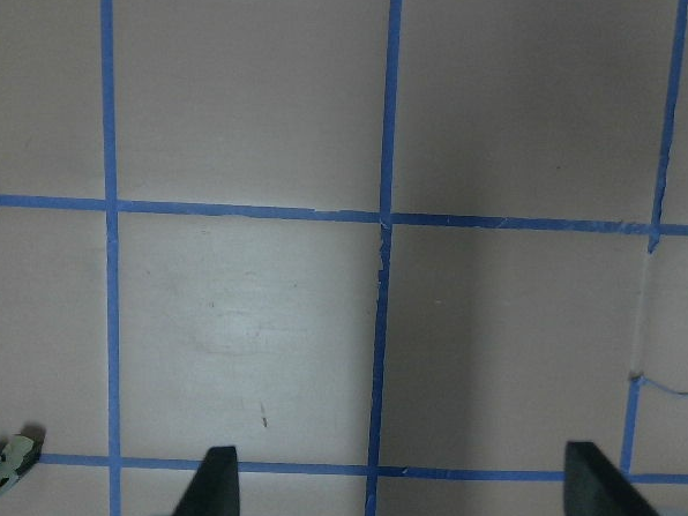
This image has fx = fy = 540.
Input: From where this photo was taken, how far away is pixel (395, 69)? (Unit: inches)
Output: ~18.0 inches
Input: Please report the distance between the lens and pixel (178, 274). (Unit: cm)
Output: ~48.1 centimetres
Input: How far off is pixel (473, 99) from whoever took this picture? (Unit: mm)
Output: ~461 millimetres
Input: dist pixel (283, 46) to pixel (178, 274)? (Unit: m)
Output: ~0.217 metres
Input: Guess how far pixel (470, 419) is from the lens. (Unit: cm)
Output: ~49.8 centimetres
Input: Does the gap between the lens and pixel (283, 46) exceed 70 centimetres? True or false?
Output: false
